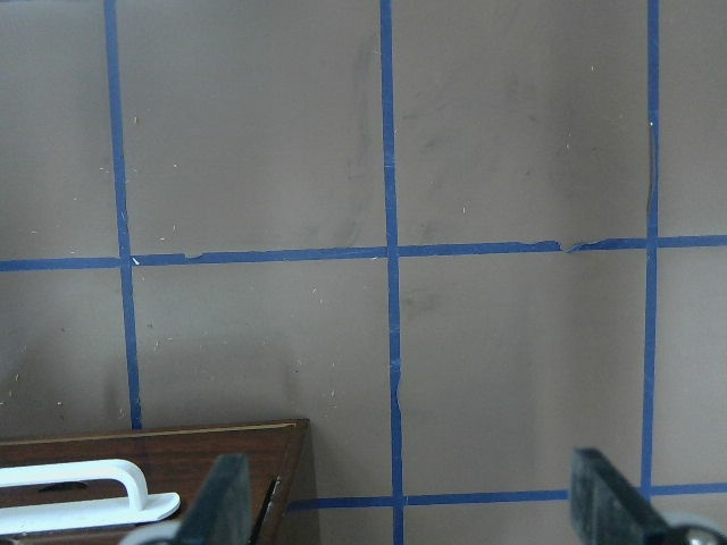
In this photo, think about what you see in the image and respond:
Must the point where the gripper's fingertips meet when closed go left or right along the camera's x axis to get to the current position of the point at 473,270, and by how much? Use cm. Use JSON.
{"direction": "right", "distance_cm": 8.8}

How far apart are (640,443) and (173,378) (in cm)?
45.3

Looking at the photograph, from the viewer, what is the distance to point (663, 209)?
0.487 meters

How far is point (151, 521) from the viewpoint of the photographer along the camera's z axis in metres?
0.367

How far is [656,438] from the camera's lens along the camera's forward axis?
1.672 feet

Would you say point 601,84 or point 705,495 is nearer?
point 601,84

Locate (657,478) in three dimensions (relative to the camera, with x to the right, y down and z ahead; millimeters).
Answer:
(285, 199, 514)

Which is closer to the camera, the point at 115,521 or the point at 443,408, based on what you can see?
the point at 115,521

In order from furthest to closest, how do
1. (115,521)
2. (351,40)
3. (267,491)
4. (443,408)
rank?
(443,408)
(351,40)
(267,491)
(115,521)

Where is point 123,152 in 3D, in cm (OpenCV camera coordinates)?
(-21.9, -11.0, 47.7)

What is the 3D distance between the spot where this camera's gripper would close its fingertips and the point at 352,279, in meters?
0.336

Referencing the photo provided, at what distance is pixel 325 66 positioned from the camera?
18.52 inches

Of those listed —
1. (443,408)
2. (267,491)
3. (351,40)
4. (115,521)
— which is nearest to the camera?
(115,521)

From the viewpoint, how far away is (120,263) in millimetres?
487

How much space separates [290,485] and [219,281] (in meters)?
0.195

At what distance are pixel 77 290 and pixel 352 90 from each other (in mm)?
313

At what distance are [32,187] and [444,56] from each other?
0.392 meters

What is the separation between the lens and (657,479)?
514 millimetres

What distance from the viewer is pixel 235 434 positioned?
0.484 m

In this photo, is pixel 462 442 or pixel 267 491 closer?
pixel 267 491

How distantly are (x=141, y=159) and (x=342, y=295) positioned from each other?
0.220 meters

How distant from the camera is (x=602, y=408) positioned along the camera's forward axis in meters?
0.506

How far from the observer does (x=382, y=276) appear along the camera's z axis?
49.1 centimetres

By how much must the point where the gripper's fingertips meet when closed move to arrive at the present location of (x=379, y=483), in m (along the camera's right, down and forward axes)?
(0.002, 0.145, 0.352)

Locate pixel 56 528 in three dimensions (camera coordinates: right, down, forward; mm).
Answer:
(-209, 171, 354)

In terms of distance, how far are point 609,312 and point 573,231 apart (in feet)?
0.281

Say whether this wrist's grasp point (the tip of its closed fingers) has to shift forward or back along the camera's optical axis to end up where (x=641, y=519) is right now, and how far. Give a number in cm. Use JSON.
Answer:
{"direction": "back", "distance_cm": 5.0}
